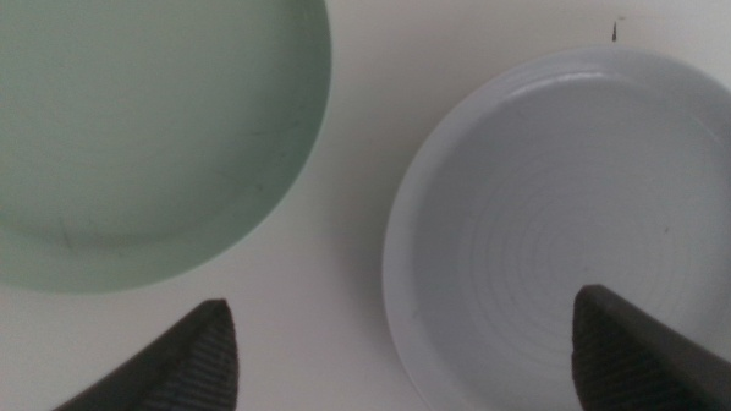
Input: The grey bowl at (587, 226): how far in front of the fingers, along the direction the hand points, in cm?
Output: That'd be 12.4 centimeters.
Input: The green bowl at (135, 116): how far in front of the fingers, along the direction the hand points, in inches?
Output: 4.9 inches more.
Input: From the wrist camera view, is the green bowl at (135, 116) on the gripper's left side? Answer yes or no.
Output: yes
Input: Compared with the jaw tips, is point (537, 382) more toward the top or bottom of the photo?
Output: Point (537, 382) is closer to the bottom edge than the jaw tips.
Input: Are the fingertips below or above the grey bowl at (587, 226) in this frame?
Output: In the frame, the fingertips are below the grey bowl at (587, 226).
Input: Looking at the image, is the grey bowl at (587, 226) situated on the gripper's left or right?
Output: I'm going with right.
